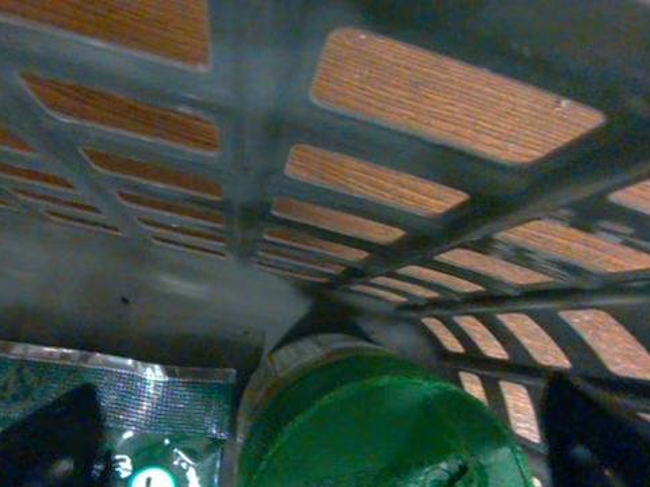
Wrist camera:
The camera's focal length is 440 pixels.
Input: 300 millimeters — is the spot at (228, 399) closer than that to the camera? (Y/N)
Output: Y.
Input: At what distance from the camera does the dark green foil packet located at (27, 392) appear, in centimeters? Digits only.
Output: 14.2
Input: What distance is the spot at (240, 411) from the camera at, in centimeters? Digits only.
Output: 15.7
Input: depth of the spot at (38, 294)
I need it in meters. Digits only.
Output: 0.151
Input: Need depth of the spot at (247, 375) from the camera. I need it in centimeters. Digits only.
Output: 16.4
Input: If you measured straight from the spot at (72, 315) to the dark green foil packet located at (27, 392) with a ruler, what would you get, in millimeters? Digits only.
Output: 28
